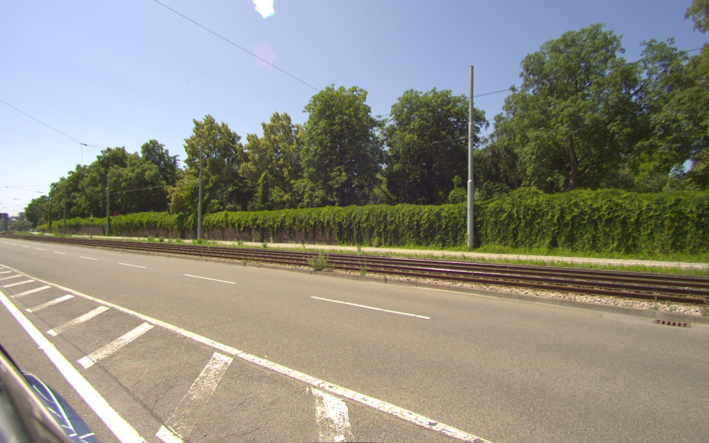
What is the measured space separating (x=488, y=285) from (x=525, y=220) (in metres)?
10.8

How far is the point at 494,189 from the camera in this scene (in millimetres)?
40077

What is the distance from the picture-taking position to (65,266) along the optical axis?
14988 mm

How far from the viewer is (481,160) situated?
4082cm

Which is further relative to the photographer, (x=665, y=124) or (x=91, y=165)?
(x=91, y=165)

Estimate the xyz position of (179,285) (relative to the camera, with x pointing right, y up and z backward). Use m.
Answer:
(-4.52, -1.69, -9.84)

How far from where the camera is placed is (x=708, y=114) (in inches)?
780

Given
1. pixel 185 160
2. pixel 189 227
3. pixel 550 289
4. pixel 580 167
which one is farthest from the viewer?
pixel 185 160

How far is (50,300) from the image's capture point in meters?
7.68

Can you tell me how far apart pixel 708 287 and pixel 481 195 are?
104 feet

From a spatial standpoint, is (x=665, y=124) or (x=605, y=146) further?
(x=605, y=146)

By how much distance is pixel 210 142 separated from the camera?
4909 cm

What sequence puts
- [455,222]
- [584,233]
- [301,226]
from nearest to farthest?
1. [584,233]
2. [455,222]
3. [301,226]

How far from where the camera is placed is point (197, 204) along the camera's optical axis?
42.6 m

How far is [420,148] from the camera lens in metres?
30.6

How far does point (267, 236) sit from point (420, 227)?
1629 cm

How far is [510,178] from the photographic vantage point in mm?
40461

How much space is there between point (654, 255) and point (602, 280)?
726cm

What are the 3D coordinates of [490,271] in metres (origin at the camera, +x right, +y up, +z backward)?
(5.05, -1.79, -13.15)

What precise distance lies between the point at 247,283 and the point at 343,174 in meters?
21.7

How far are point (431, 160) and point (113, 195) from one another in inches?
2560

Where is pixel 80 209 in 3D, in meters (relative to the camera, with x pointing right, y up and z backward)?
(-56.88, 2.20, -78.01)

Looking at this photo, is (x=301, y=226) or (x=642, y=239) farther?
(x=301, y=226)
